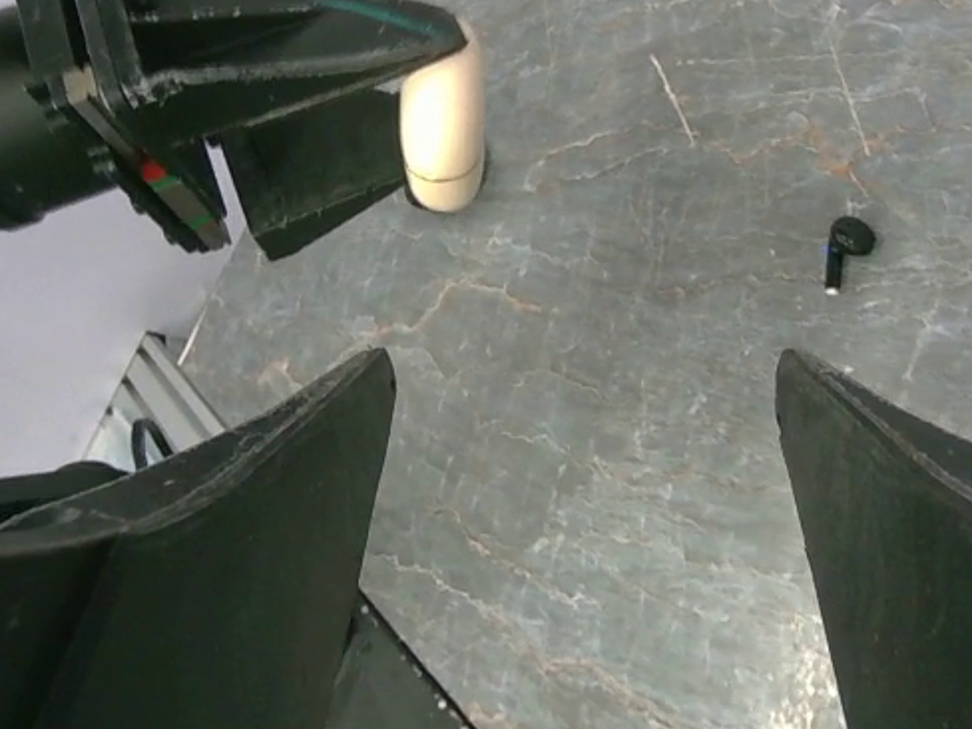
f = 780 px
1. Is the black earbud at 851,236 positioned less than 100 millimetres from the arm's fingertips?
no
